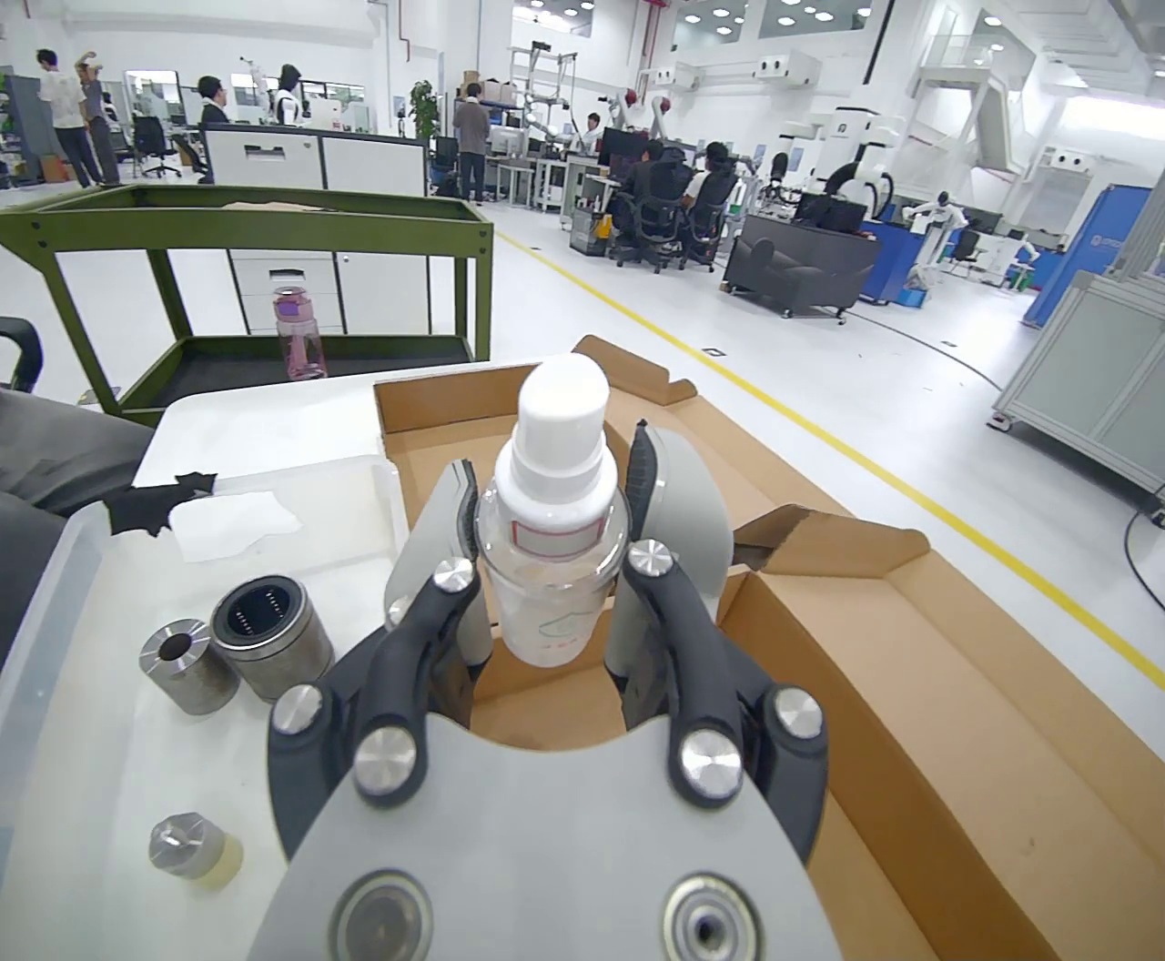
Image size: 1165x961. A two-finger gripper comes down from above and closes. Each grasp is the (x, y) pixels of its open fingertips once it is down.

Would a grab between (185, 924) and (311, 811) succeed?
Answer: No

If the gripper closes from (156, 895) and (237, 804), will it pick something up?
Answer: Yes

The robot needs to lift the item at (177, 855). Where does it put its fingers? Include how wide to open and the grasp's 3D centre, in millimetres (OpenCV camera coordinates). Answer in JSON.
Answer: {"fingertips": [[167, 904], [233, 805]], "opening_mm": 48, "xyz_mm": [-180, 192, 197]}

